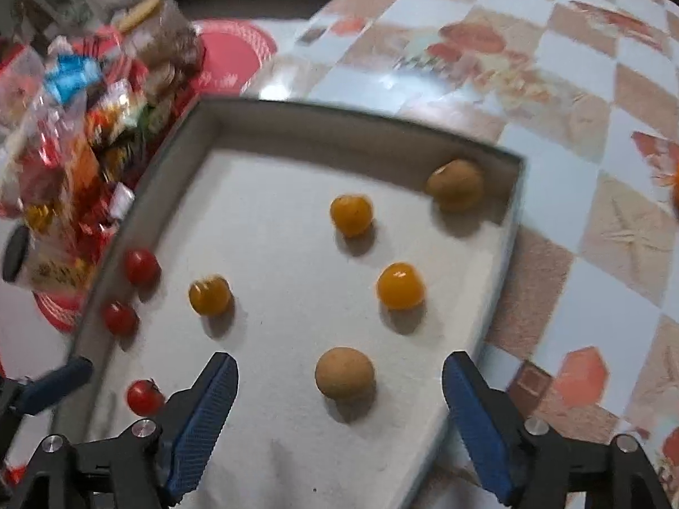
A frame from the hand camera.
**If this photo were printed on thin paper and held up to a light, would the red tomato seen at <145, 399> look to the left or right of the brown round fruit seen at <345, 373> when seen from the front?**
Left.

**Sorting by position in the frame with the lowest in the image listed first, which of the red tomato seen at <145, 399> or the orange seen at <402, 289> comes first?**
The red tomato.

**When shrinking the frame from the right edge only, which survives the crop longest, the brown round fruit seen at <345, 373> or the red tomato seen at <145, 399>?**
The red tomato.

